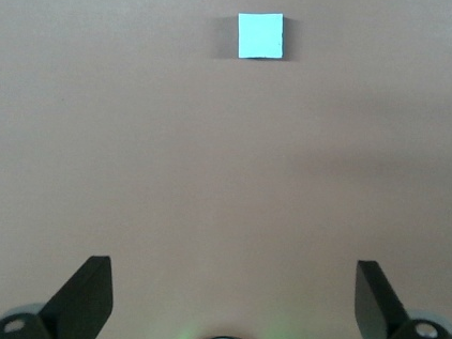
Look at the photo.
**Can I get the width of the light sky-blue matte cube @ (260,31)?
(A) 6 cm (B) 12 cm (C) 3 cm (D) 1 cm**
(A)

**Work out how far the light sky-blue matte cube @ (260,31) is from the camera's viewpoint.
(A) 108 cm (B) 56 cm (C) 29 cm (D) 15 cm**
(B)

